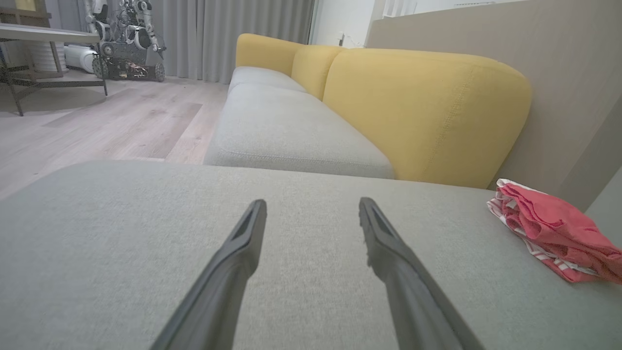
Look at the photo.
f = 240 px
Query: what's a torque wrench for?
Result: It tightens a fastener to a set torque.
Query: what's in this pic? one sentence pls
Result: A view past two dark gripper fingers over a grey seat, with a yellow and grey sofa behind it and a folded red and white cloth on the right.
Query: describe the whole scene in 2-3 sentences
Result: It's an indoor room with a pale wood-look floor and grey curtains at the back. A long sofa with grey seats and a yellow back runs along the right side, with a folded red and white cloth near the front. A table and a robotic-looking machine are in the background on the left.
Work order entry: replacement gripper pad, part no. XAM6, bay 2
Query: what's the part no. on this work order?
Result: XAM6
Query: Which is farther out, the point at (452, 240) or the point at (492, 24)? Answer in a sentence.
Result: Of the pair the point at (452, 240) and the point at (492, 24), the one farther out is the point at (492, 24).
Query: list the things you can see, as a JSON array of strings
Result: ["gripper fingers", "grey seat", "yellow and grey sofa", "folded red and white cloth", "table", "grey curtains", "wood-look floor", "robotic-looking machine"]
